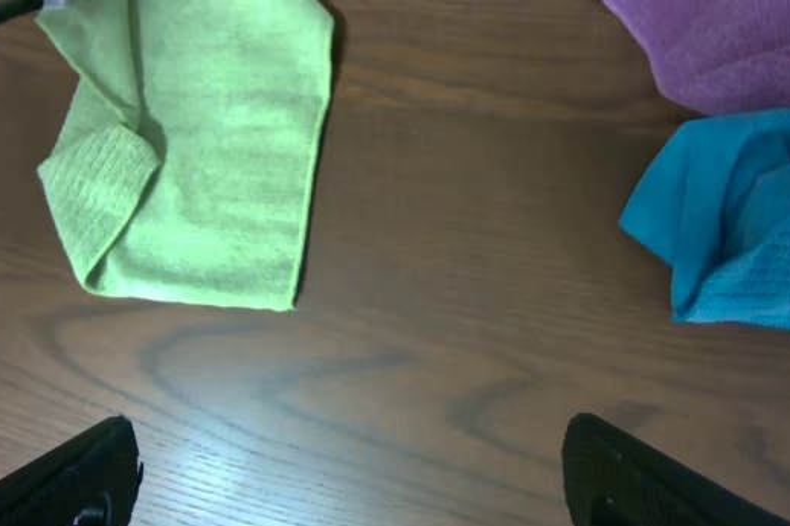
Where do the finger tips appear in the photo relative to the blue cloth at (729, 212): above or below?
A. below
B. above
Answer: A.
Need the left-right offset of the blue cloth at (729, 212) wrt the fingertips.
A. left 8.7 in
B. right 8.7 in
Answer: B.
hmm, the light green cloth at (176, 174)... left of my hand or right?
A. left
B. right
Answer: A.
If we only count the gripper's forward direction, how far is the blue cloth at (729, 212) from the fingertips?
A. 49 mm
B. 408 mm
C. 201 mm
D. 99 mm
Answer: C.
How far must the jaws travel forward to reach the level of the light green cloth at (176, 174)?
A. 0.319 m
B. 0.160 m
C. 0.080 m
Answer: A.
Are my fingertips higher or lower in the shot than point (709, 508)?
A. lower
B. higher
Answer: B.
